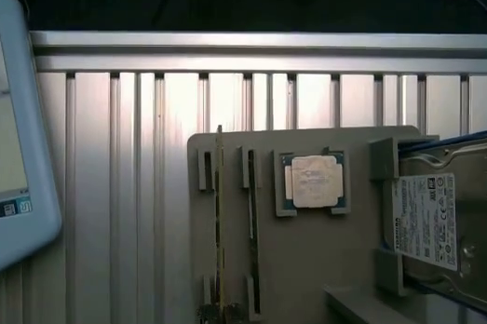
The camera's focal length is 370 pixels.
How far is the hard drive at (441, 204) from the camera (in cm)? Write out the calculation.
True size: about 10.4 cm
Edges: (441, 141), (441, 293)
Size in pixels = 293 - 141 = 152 px
Distance = focal length * true size / size in pixels = 370 * 10.4 / 152 = 25.3 cm
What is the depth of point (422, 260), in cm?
26.3
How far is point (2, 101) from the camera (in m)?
0.30
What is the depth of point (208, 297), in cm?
31.3
